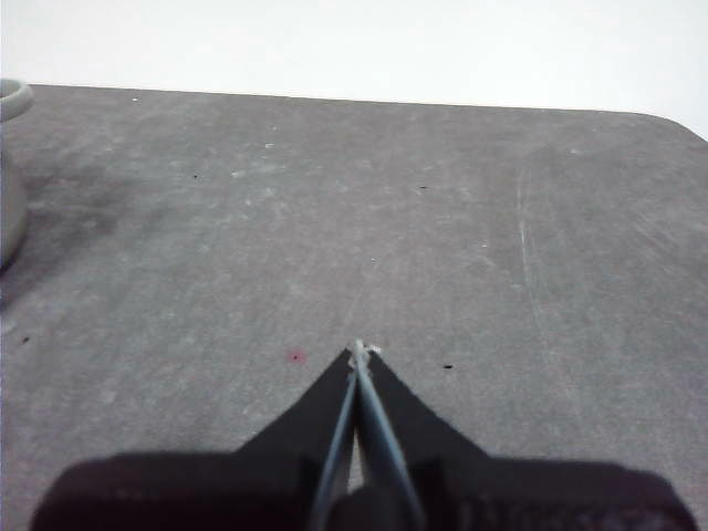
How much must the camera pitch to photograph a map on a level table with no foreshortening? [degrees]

55°

